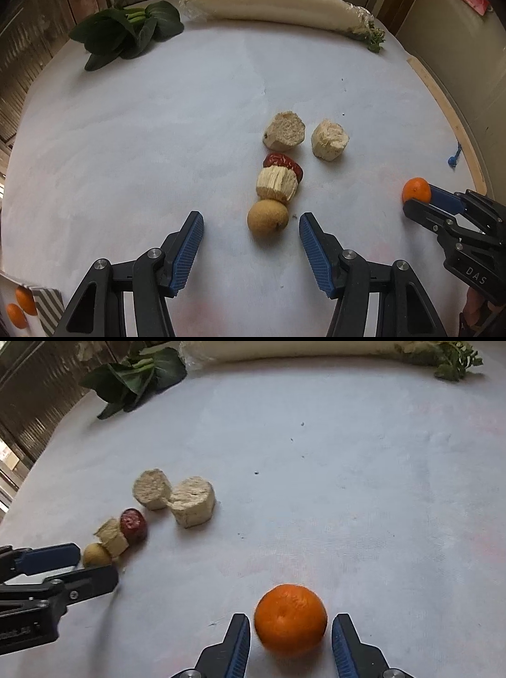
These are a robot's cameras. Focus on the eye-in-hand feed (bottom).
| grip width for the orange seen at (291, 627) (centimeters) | 3.1 |
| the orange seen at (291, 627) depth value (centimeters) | 10.9 |
